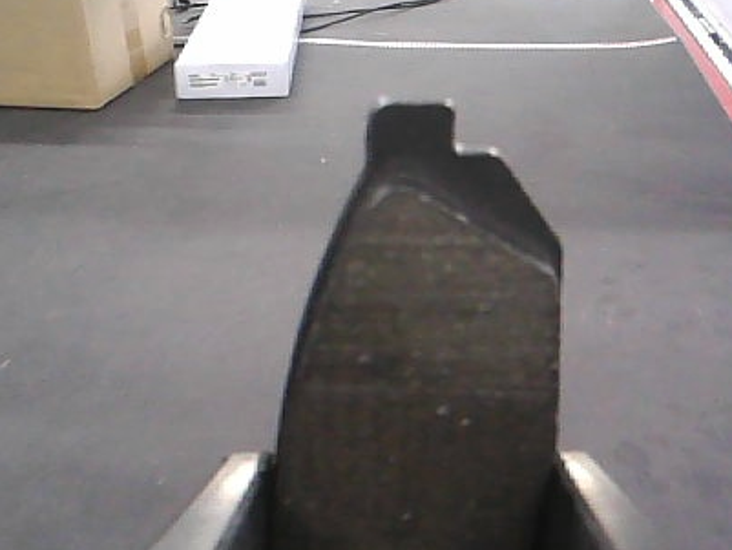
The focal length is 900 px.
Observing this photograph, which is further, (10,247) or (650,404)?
(10,247)

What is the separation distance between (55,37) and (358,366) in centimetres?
105.8

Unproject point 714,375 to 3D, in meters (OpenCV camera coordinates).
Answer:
(0.230, 0.066, 0.588)

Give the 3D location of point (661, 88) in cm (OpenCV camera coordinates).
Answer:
(37.3, -23.5, 113.6)

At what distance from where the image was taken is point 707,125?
40.06 inches

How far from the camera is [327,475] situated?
0.12 m

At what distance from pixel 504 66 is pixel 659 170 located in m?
0.40

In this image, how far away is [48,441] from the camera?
0.56 m

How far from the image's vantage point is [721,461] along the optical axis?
1.686 ft

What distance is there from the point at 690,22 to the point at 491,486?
1456mm

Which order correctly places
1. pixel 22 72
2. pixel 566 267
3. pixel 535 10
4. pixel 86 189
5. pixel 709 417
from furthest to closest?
pixel 535 10 > pixel 22 72 > pixel 86 189 > pixel 566 267 > pixel 709 417

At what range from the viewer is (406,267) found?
115mm

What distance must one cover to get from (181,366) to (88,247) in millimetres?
216

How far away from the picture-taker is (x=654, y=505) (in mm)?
485

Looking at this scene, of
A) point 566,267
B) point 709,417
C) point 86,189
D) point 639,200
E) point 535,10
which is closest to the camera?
point 709,417

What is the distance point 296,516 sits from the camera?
0.12 metres

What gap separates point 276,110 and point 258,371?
0.56m

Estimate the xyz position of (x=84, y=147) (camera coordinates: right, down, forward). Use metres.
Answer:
(-0.303, -0.138, 1.002)

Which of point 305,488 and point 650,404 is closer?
point 305,488

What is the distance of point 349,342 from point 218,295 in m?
0.60

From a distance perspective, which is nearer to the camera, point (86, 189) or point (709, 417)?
point (709, 417)

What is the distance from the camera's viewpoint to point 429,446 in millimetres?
117

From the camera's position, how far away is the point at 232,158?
964 mm
